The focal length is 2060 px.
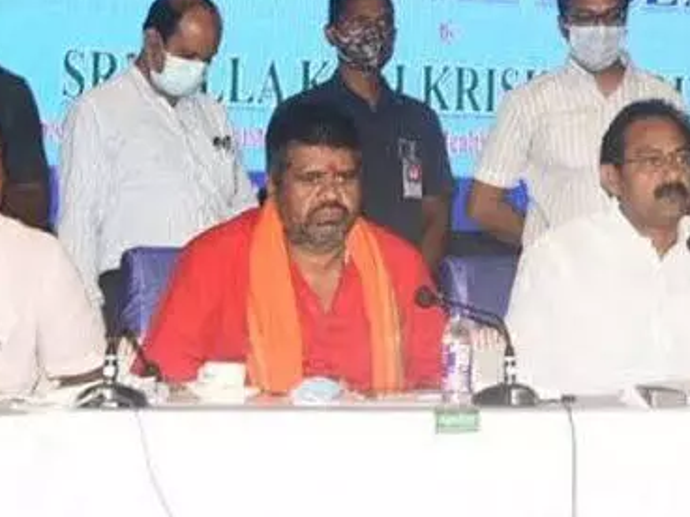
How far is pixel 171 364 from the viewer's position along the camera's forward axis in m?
3.67

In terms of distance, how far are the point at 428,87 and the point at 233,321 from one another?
244 cm

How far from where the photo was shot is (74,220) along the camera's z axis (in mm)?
4887

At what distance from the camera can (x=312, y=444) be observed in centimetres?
268

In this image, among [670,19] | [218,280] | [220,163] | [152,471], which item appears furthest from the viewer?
[670,19]

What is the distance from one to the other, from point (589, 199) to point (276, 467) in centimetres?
255

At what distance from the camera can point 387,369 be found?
12.3ft

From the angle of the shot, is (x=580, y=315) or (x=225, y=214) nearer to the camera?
(x=580, y=315)

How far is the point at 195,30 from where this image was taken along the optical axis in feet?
15.9

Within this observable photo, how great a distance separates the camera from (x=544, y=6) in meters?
6.12

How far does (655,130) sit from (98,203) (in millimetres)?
1615

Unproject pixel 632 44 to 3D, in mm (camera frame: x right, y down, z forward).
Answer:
(863, -644, 6165)

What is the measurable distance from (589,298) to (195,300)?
0.72 metres

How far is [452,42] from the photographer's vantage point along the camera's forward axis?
19.7ft

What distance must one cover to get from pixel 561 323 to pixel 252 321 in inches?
22.3

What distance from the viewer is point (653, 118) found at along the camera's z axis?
377cm

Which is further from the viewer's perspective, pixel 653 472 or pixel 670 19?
pixel 670 19

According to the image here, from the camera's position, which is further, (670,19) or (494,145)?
(670,19)

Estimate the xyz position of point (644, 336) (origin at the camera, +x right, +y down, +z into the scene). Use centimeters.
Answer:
(55, 14, 377)

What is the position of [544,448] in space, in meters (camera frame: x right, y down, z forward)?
(0.27, 0.25, 2.76)

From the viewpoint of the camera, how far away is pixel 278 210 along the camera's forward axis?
12.3ft

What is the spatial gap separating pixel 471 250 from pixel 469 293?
237cm

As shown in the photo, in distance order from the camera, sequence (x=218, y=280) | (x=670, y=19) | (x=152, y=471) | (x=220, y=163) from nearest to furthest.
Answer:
(x=152, y=471)
(x=218, y=280)
(x=220, y=163)
(x=670, y=19)
